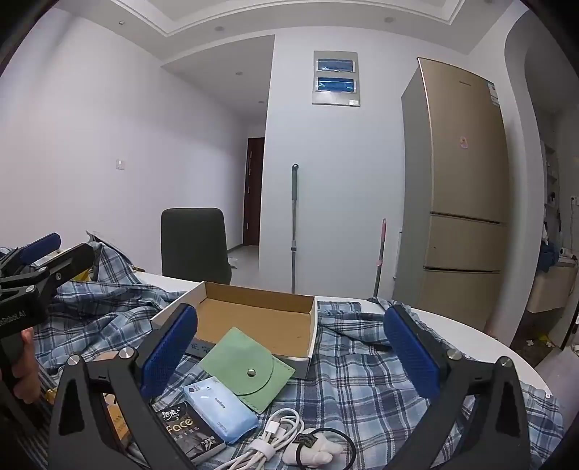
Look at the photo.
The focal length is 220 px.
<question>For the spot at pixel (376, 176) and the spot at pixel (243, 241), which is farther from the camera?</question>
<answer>It's the spot at pixel (243, 241).</answer>
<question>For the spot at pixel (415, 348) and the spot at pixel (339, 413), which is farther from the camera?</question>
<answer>It's the spot at pixel (339, 413).</answer>
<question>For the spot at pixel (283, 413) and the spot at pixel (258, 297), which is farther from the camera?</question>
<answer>It's the spot at pixel (258, 297).</answer>
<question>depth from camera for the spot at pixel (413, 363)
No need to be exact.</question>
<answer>About 72mm.</answer>
